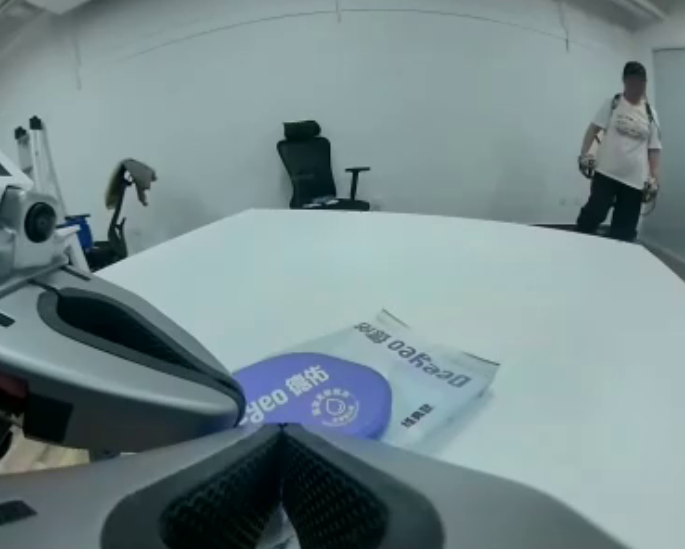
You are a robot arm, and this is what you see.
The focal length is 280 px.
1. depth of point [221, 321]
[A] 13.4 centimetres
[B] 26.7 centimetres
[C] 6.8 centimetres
B
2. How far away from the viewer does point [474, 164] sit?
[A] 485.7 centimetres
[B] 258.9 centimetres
B
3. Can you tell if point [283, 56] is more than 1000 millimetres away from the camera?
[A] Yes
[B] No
A
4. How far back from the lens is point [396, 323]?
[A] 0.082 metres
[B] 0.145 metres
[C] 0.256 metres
C
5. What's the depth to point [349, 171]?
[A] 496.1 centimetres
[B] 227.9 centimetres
B
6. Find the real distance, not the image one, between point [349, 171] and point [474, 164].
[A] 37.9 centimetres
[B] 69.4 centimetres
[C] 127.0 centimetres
C
